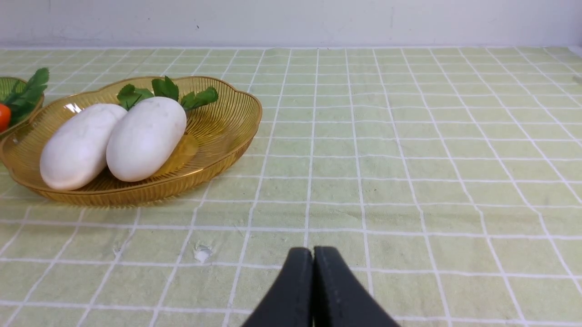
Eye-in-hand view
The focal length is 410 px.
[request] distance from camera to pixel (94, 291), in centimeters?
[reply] 30.4 cm
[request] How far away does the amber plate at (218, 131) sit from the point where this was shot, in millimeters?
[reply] 497 mm
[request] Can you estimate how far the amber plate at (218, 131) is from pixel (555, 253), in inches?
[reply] 14.3 in
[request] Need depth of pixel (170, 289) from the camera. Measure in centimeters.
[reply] 30.5 cm
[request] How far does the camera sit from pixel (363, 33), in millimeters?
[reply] 763 mm
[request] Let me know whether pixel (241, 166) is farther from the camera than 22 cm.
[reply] Yep
